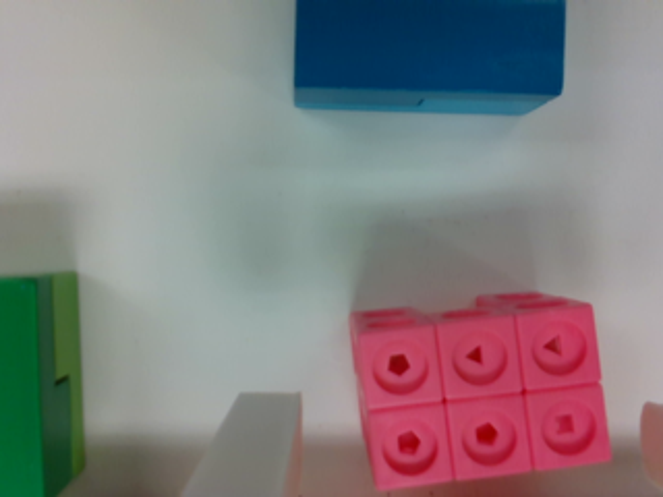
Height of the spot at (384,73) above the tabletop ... 28 mm
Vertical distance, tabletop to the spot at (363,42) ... 28 mm
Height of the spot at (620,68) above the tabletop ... 0 mm
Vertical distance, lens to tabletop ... 194 mm
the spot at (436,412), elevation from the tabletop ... 38 mm
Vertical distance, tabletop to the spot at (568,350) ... 37 mm
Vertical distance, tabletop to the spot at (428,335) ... 37 mm
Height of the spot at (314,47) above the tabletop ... 28 mm
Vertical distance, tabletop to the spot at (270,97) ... 0 mm
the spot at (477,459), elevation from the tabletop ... 38 mm
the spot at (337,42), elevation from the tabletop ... 28 mm
